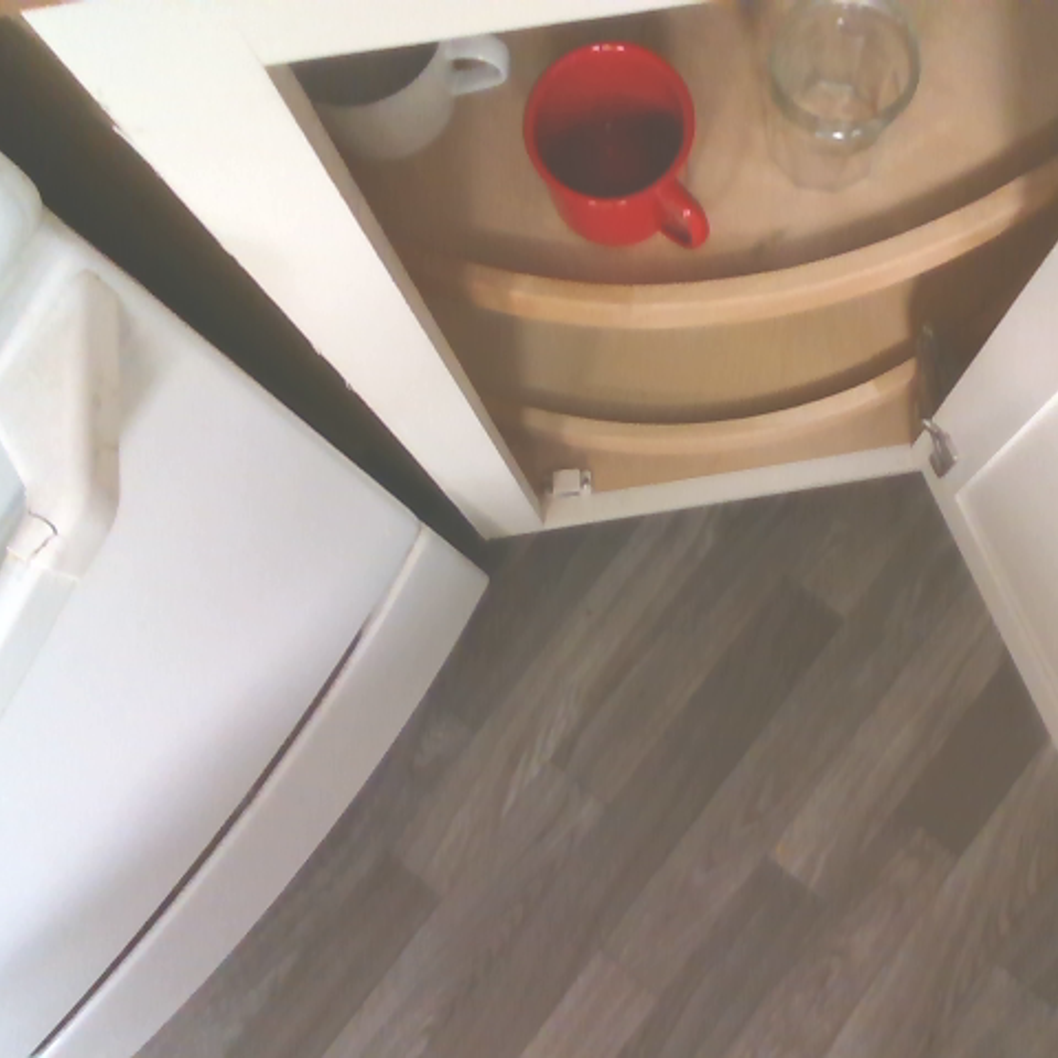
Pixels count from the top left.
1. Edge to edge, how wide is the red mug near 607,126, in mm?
Around 87 mm
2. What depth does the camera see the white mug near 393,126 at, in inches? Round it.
Around 29 in
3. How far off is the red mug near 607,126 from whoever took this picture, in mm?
Around 771 mm
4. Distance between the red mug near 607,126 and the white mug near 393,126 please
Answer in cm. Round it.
Around 12 cm
